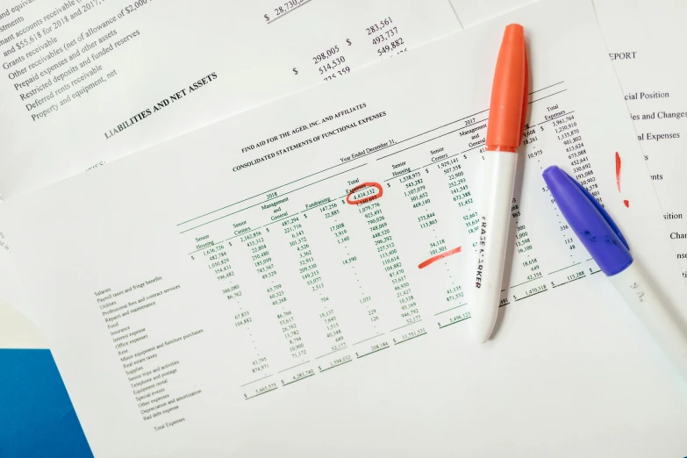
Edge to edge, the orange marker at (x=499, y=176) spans 0.013 metres.
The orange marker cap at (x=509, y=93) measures 0.015 metres across.
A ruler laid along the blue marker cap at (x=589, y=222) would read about 0.054 metres.
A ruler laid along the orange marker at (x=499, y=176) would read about 0.137 metres.
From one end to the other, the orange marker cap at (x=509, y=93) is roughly 0.054 metres.
